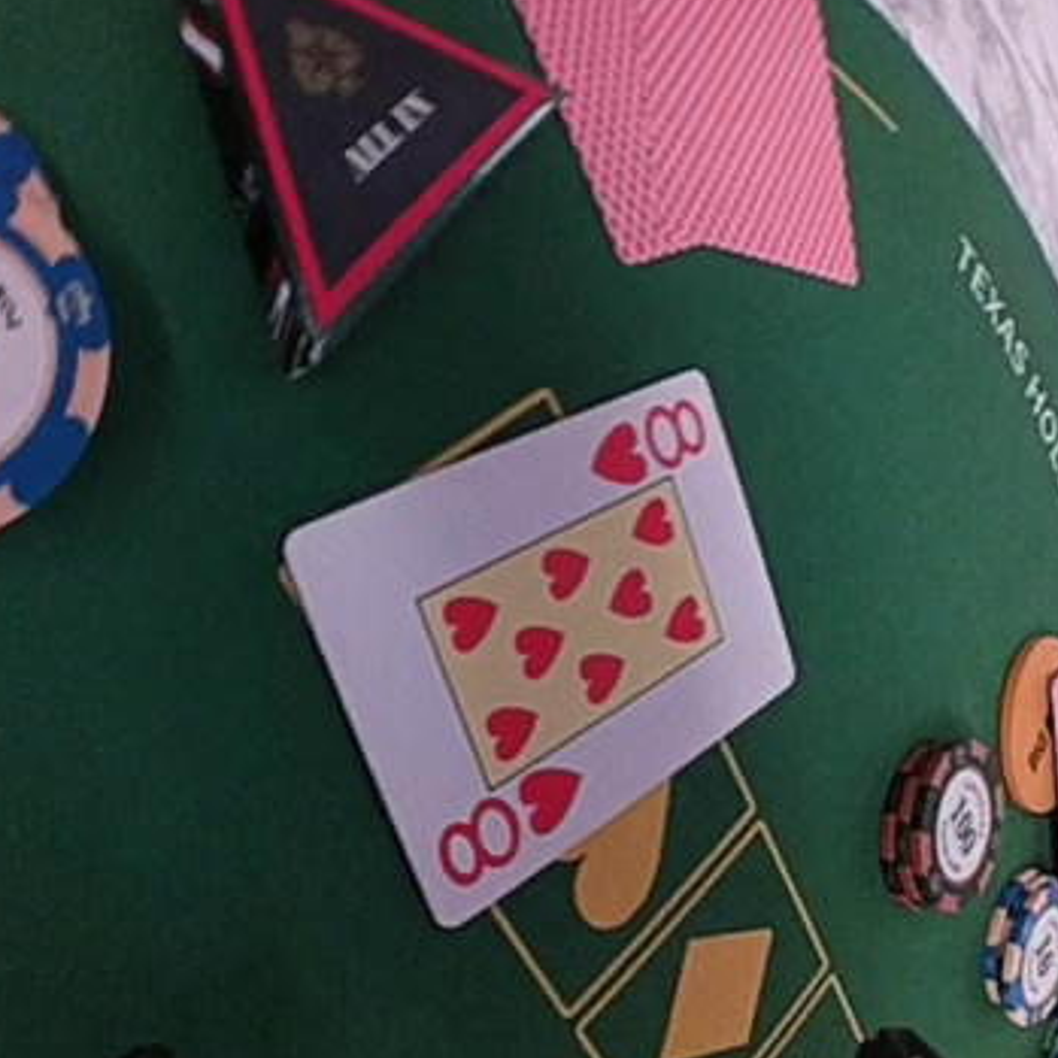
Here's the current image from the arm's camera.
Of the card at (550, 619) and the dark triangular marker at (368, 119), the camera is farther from the card.
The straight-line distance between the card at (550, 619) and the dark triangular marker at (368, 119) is 3 inches.
